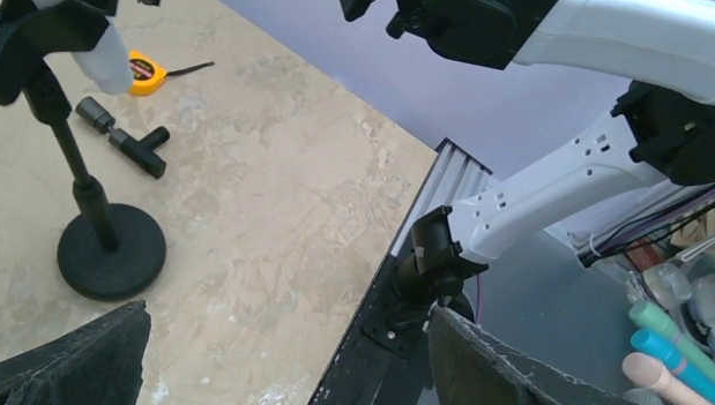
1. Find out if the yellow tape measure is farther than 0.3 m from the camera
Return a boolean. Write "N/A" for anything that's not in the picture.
true
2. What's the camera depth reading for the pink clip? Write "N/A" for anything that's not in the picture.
N/A
